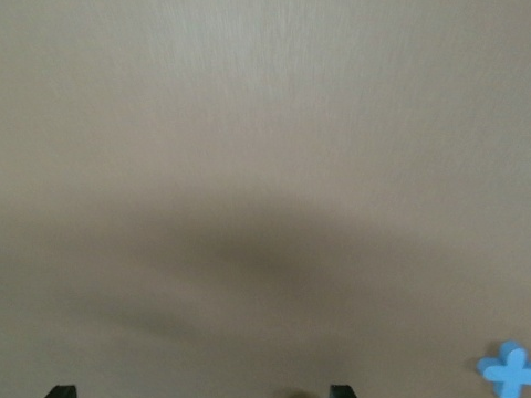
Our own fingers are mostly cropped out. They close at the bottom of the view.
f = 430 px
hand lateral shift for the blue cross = Right by 5.6 inches.
